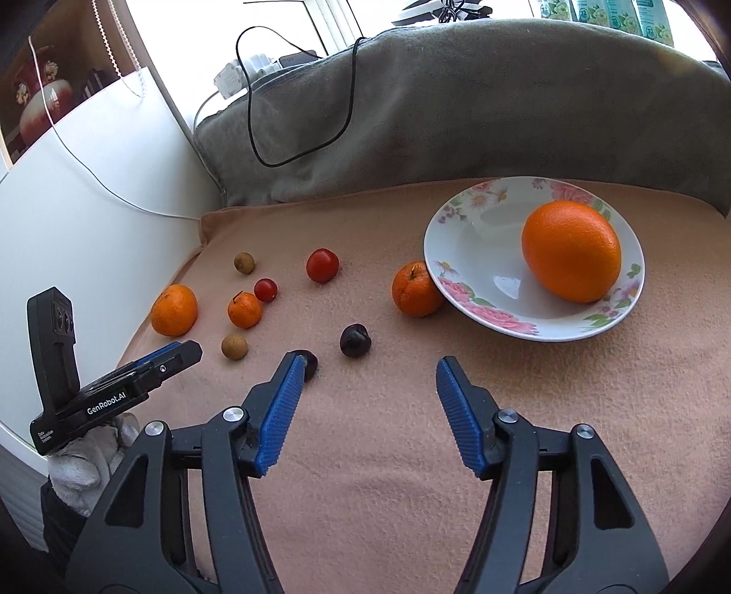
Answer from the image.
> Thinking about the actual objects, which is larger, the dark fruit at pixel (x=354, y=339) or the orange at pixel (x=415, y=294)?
the orange
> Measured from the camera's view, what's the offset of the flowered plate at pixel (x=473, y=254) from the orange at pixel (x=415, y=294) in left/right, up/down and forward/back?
2.1 inches to the right, 1.2 inches up, 0.9 inches forward
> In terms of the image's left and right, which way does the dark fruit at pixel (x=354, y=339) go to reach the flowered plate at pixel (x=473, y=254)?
right
